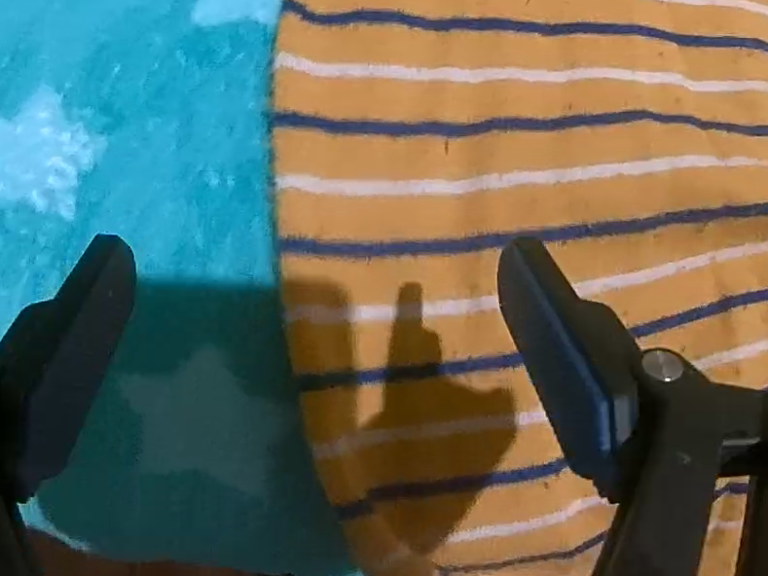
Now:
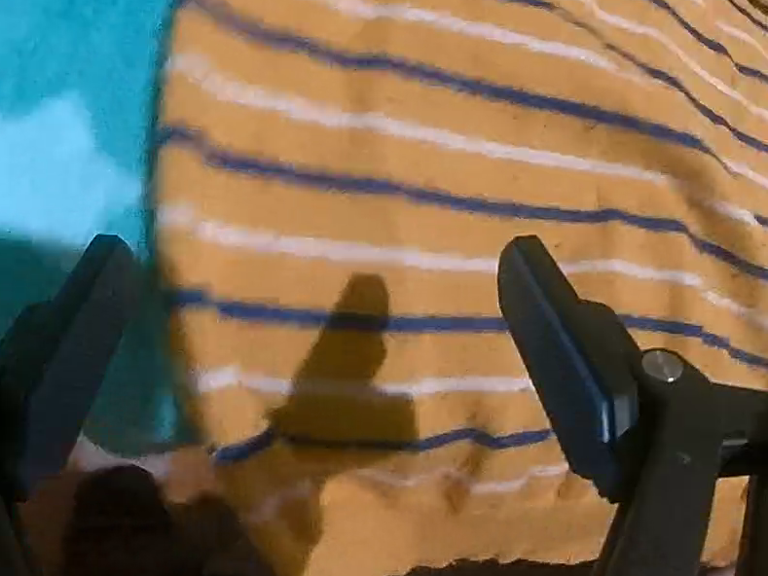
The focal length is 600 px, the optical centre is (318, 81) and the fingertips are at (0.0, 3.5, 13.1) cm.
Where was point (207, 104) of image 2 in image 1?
[333, 336]
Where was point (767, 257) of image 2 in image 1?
out of view
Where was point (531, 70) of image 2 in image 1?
[633, 196]
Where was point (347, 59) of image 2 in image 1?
[450, 248]
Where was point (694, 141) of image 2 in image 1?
out of view
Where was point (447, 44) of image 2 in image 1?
[545, 200]
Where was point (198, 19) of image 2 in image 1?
[302, 261]
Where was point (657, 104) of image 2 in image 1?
[763, 181]
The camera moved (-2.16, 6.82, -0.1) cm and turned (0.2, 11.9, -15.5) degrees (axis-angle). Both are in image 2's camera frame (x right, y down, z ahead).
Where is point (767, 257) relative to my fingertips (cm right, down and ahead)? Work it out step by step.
Match in image 1: out of view, so can't triangulate
Depth ≈ 21.2 cm
Right of the camera ≈ 20.9 cm
Down from the camera ≈ 8.2 cm
From the fingertips = (right, down, depth) − fingertips = (20.9, 8.2, 21.2) − (0.0, 3.5, 13.1) = (20.9, 4.7, 8.1) cm
If I closed now, would that point be between the fingertips? no
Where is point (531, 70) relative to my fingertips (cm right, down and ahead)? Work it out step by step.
Match in image 1: (633, 196)
Lens distortion: too large to triangulate
Depth ≈ 21.1 cm
Right of the camera ≈ 7.9 cm
Down from the camera ≈ -0.4 cm
From the fingertips = (right, down, depth) − fingertips = (7.9, -0.4, 21.1) − (0.0, 3.5, 13.1) = (7.9, -3.9, 8.0) cm
If I closed now, would that point be between the fingertips? no
